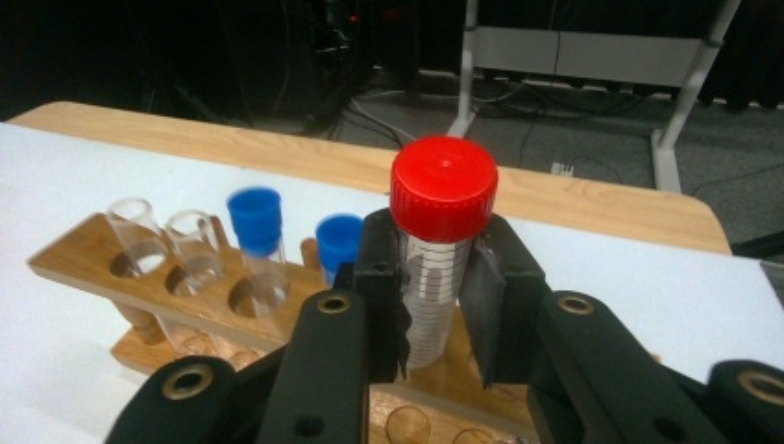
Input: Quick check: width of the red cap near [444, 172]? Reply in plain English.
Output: Just about 1.7 centimetres.
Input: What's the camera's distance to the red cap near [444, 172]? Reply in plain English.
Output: Roughly 6.7 centimetres from the viewpoint.
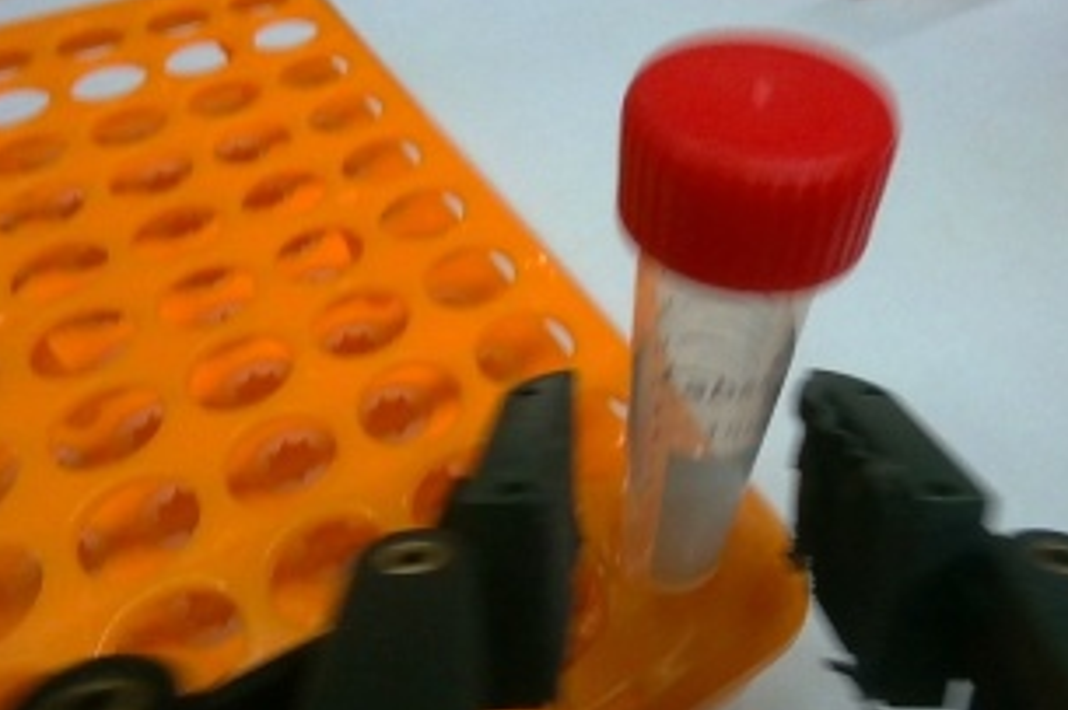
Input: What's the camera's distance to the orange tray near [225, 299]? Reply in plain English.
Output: Roughly 14.6 centimetres from the viewpoint.
